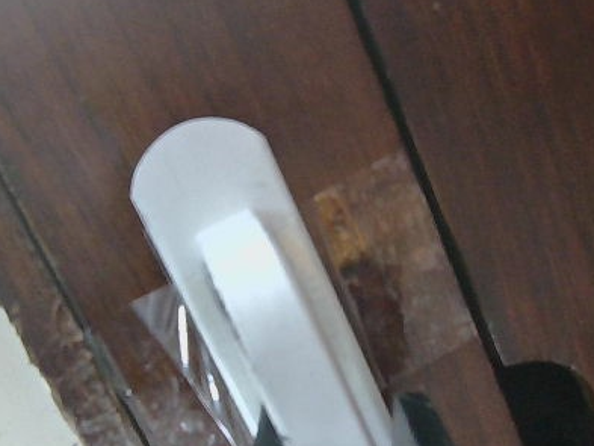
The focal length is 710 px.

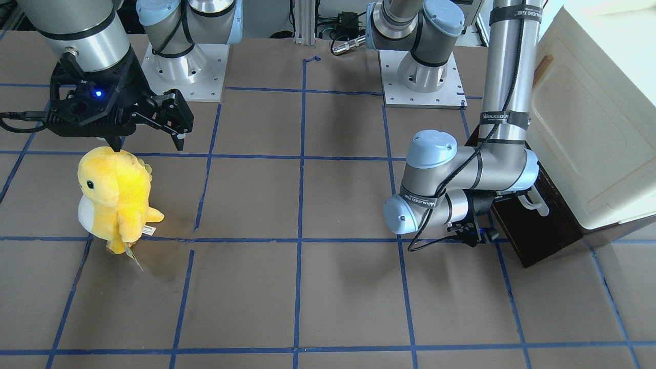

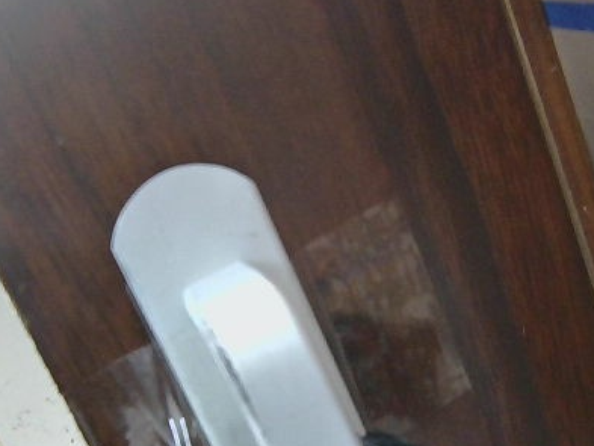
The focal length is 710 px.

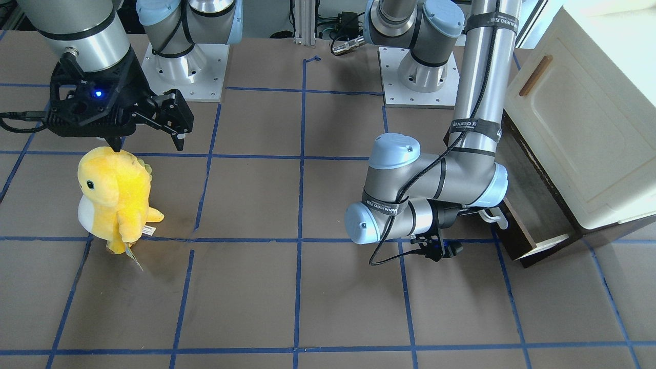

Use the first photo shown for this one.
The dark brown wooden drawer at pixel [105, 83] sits 14 cm from the camera.
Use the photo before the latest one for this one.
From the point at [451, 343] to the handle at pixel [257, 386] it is 15 cm.
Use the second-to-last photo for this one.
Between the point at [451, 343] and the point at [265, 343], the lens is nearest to the point at [265, 343].
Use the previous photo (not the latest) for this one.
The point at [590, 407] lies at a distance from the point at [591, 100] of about 12 cm.
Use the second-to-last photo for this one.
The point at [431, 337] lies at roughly 26 cm from the camera.
